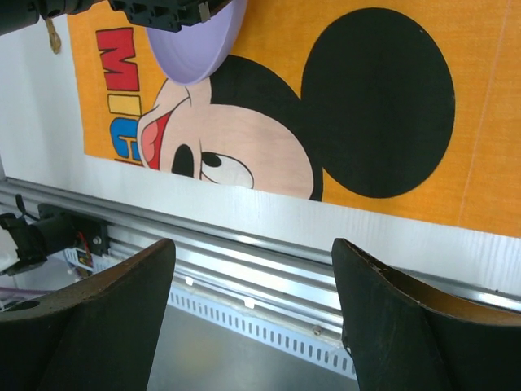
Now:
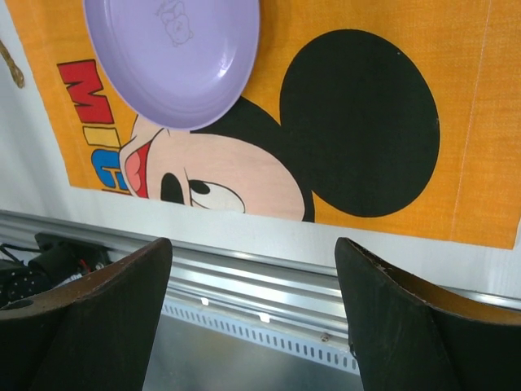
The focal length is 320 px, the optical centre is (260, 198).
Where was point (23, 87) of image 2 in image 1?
[58, 53]
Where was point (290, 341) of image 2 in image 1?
[280, 334]
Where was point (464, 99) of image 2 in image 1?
[481, 79]
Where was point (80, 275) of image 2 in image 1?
[74, 251]
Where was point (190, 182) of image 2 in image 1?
[203, 154]
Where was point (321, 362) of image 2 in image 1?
[310, 360]
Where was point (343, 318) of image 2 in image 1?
[338, 310]
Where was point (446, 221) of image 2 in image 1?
[454, 204]
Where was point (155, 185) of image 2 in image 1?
[168, 156]
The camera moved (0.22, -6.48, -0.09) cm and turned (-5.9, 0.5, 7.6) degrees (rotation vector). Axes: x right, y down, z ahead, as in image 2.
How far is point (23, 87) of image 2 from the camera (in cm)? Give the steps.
Match in image 1: (58, 53)
Lens distortion: small
With the camera's turn undone = (58, 53) rotated by (5.9, -0.5, -7.6) degrees = (23, 41)
Parallax in y = 41 - 87 = -46 px
Pixels from centre = 41 - 198 = -157 px
Depth = (focal length * move down - pixels from centre * move ahead) / parallax = (320 * (-6.48) - (-157) * (-0.09)) / (-46) = (-2073.6 - 14.13) / (-46) = -2087.73 / (-46) = 45.4 cm
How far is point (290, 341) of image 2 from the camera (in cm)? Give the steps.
Match in image 1: (280, 334)
Lens distortion: small
With the camera's turn undone = (280, 334) rotated by (5.9, -0.5, -7.6) degrees = (292, 293)
Parallax in y = 293 - 341 = -48 px
Pixels from centre = 293 - 198 = 95 px
Depth = (focal length * move down - pixels from centre * move ahead) / parallax = (320 * (-6.48) - 95 * (-0.09)) / (-48) = (-2073.6 - (-8.55)) / (-48) = -2065.05 / (-48) = 43.0 cm
